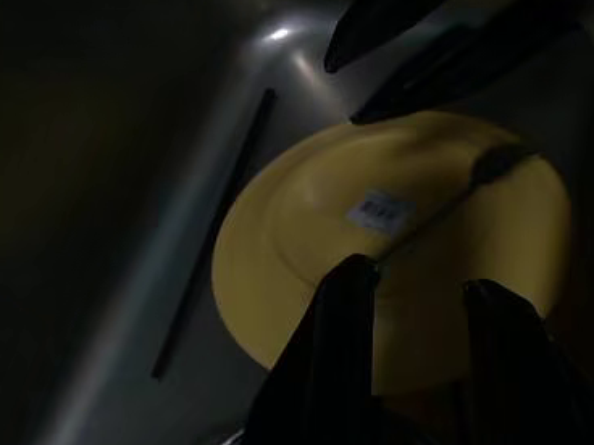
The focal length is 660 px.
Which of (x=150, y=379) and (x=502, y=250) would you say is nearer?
(x=502, y=250)

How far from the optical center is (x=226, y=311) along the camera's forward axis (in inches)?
14.68

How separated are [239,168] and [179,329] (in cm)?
11.6

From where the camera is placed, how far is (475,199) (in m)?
0.340

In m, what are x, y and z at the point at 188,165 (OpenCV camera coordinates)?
(-0.073, -0.040, 0.455)

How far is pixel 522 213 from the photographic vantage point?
32.2cm

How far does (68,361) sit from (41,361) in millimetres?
18

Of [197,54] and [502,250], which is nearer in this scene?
[502,250]

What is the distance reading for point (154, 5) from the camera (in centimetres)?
41.0

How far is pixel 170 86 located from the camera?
434 mm

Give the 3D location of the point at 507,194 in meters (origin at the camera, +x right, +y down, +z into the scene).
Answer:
(0.110, -0.015, 0.332)

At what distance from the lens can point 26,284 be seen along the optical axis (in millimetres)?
375

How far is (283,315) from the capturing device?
0.351 metres

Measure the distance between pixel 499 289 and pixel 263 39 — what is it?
0.408m

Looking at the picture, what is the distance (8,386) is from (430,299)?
23.3cm

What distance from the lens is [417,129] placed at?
37.7 centimetres

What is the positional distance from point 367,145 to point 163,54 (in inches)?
5.75

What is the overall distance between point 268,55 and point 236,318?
20.5 centimetres

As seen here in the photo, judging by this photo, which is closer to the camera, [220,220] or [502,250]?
[502,250]

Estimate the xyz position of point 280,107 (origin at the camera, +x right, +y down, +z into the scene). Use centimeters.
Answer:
(-1.2, -8.4, 47.7)

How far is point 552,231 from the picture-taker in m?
0.310
